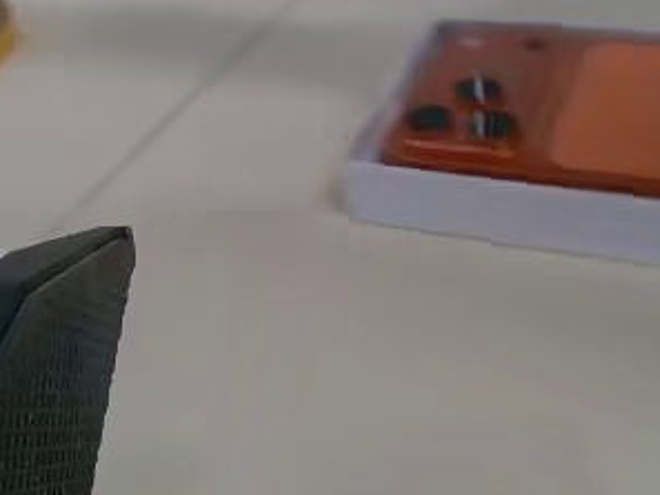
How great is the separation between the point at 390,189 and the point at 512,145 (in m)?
0.04

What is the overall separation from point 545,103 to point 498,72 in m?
0.02

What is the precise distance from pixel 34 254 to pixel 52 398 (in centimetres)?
1.6

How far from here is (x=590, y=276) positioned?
22.3 centimetres

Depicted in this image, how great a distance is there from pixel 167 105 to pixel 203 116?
0.063ft

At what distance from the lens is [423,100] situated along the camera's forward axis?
0.25m

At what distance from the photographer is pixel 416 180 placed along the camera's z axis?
23.6cm

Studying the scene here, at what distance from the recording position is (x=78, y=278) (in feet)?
0.28

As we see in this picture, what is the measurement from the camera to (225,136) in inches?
11.68

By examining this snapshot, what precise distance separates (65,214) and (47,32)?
14.7cm

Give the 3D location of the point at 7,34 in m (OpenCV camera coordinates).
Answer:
(-0.140, -0.093, 0.377)

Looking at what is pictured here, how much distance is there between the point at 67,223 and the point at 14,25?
0.16 m

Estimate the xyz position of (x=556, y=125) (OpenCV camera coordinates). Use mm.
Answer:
(62, -33, 235)

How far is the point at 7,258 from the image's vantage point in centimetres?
8.6

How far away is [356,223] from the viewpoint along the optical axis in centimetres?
25.3

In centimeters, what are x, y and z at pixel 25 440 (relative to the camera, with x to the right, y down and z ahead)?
(-2.5, 1.6, 7.3)

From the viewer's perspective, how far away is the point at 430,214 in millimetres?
241

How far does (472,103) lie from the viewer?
0.807ft
